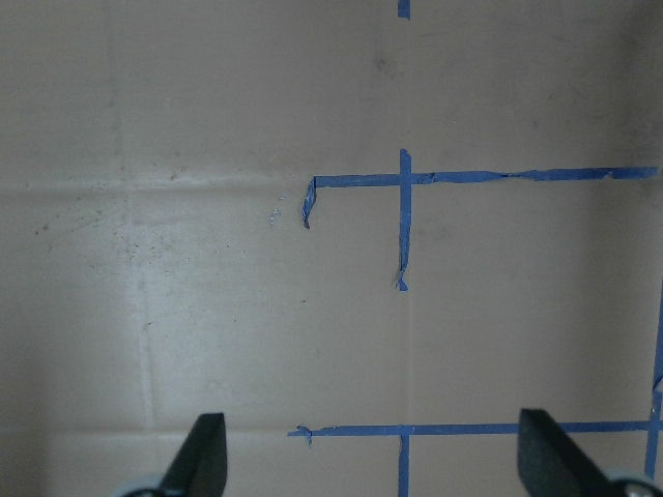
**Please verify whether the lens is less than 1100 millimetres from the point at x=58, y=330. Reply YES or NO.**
YES

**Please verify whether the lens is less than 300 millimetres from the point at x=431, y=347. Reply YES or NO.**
NO

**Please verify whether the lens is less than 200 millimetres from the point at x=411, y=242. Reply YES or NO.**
NO

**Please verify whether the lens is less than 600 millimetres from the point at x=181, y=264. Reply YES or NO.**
YES

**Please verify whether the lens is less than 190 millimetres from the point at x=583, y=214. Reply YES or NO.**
NO

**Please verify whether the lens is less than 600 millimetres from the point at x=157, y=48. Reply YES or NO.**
YES

